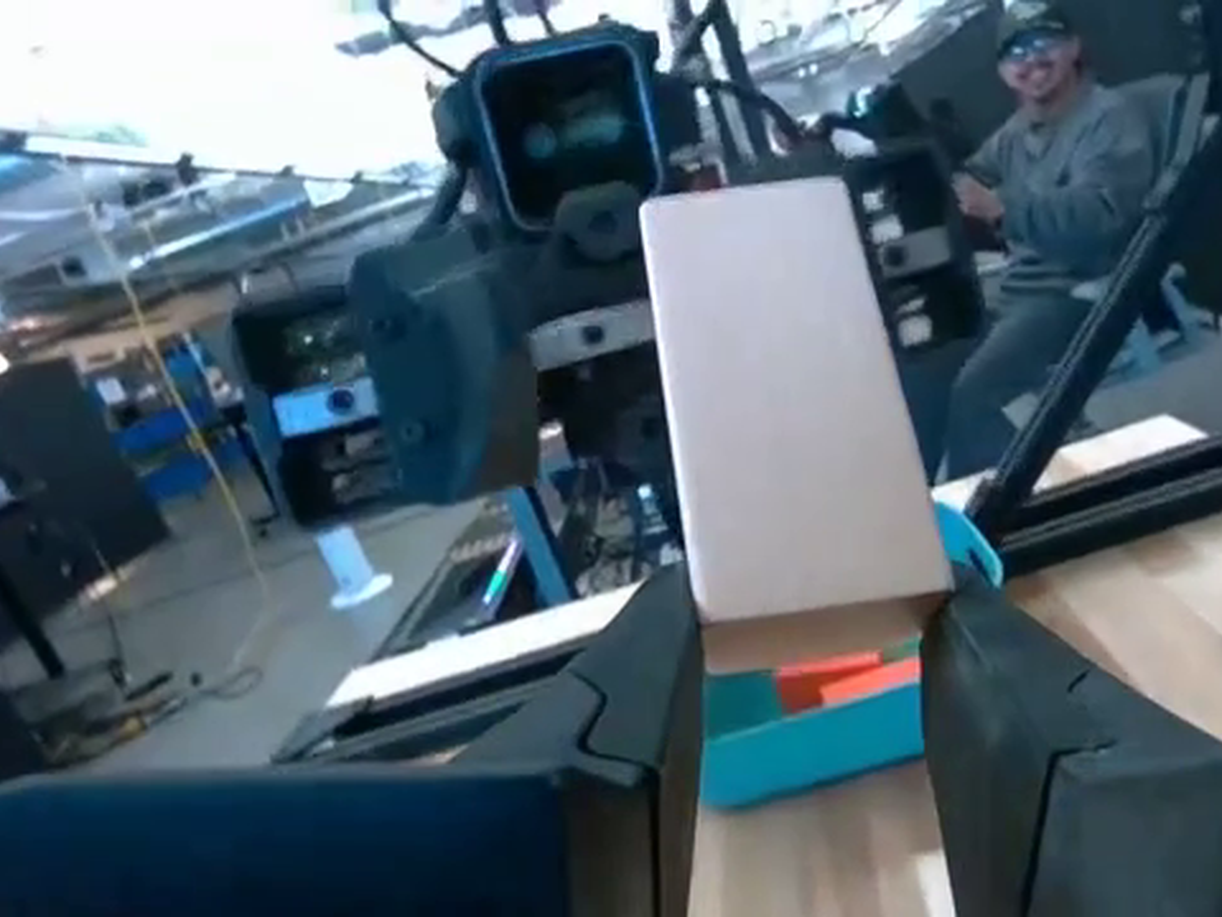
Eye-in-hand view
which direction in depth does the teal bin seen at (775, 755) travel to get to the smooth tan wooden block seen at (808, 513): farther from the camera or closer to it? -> Closer.
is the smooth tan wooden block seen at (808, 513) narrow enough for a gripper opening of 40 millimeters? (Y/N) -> Y.
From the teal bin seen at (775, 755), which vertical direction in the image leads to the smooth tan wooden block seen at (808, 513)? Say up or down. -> Up.
